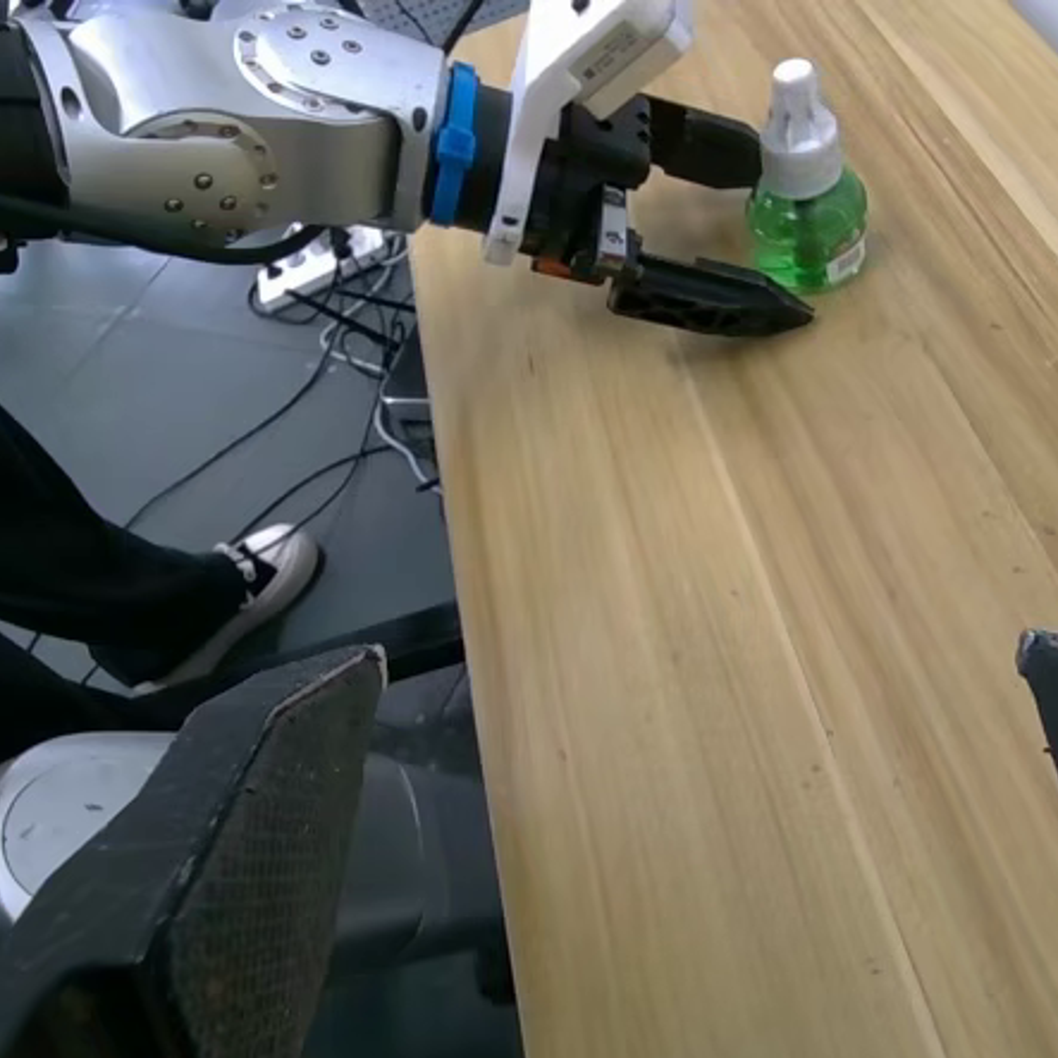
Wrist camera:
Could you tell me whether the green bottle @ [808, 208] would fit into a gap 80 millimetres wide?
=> Yes.
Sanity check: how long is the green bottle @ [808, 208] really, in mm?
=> About 80 millimetres.
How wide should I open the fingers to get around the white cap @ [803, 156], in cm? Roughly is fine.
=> About 3 centimetres.
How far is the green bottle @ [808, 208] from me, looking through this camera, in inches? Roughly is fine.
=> About 14 inches.
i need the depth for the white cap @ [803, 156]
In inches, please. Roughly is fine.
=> About 13 inches.
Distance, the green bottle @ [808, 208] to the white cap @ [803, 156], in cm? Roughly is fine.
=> About 2 centimetres.
